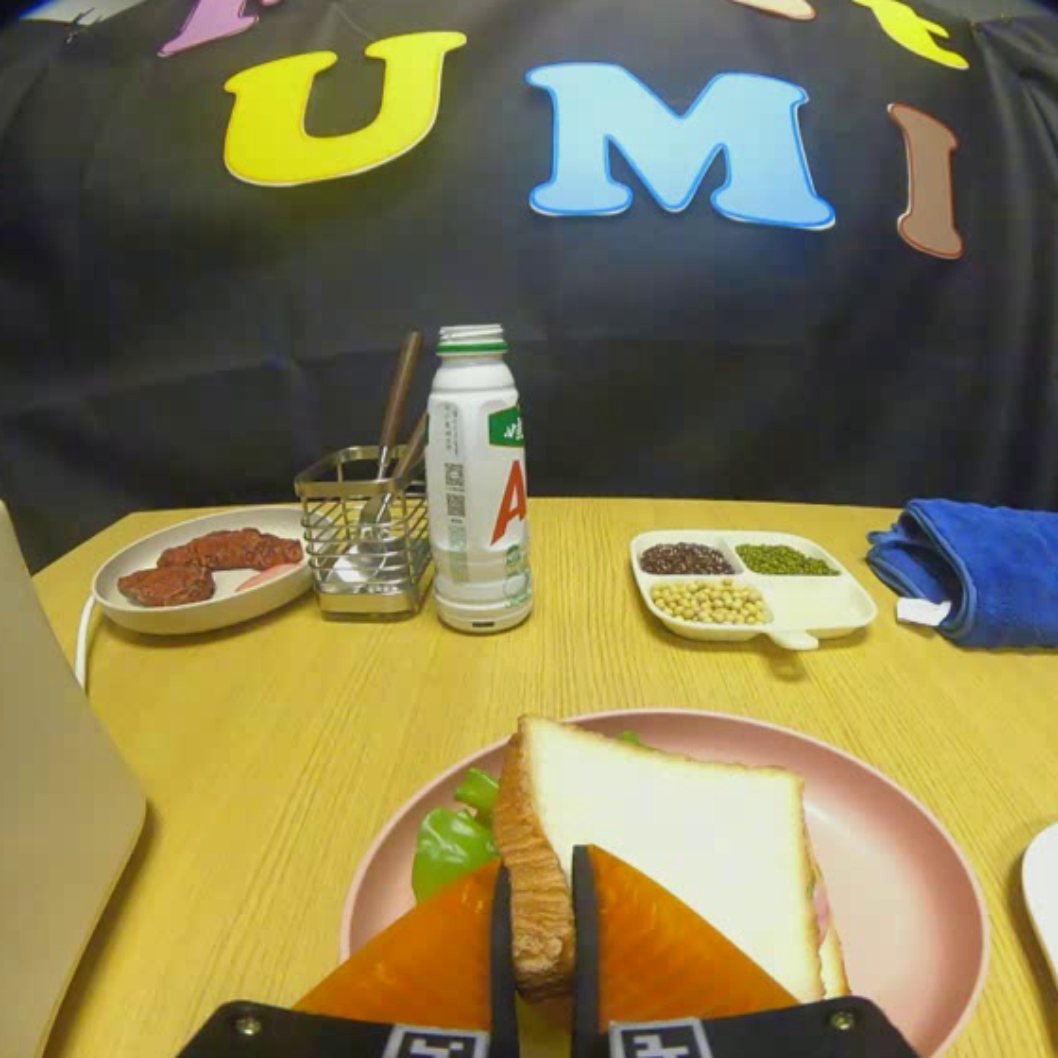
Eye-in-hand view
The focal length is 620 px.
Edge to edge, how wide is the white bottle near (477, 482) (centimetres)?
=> 5.7cm wide.
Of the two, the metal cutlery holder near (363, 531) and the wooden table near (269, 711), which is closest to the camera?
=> The wooden table is the nearer one.
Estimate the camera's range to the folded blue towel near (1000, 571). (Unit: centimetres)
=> I'd say 34.4cm.
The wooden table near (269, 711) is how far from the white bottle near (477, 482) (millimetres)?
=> Close to 185mm.
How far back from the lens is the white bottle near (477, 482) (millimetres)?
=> Close to 335mm.
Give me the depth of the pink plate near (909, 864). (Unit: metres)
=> Close to 0.187m.
